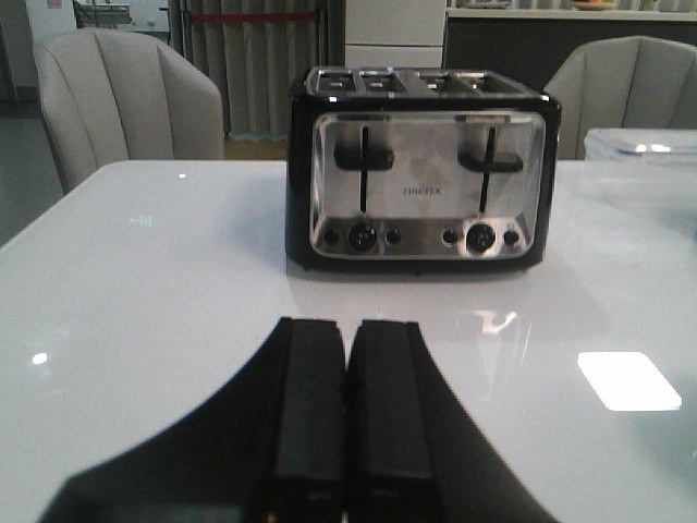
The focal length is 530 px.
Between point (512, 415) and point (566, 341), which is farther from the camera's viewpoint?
point (566, 341)

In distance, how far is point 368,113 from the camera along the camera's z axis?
0.474 metres

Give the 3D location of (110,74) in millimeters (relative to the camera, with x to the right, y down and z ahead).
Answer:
(-657, -447, 1480)

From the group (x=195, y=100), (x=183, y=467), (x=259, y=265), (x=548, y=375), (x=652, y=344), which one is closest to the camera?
(x=183, y=467)

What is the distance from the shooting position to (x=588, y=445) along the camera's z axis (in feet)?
1.111

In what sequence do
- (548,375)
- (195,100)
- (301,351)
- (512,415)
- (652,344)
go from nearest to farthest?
(301,351), (512,415), (548,375), (652,344), (195,100)

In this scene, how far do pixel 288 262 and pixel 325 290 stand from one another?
7.3 cm

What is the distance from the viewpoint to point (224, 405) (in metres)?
0.083

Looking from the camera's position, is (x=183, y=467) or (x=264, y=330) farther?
(x=264, y=330)

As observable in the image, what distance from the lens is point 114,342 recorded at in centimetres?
43.0

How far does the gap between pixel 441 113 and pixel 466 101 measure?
0.97 inches

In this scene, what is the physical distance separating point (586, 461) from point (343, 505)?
30.8 centimetres

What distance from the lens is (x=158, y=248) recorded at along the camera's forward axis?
0.592 meters

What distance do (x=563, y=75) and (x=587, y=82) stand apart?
0.080 meters

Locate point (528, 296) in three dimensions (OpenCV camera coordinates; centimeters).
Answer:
(17.1, 5.7, 51.2)

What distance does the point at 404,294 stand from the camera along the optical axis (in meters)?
0.510

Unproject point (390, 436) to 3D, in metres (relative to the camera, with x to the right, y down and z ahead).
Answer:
(0.006, 0.030, 0.080)

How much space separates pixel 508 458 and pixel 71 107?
1.383 m

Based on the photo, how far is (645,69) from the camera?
1612mm

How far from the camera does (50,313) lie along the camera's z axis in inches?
18.43

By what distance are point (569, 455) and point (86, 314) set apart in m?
0.394

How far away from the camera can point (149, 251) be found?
0.586 m

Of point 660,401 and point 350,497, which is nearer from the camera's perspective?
point 350,497
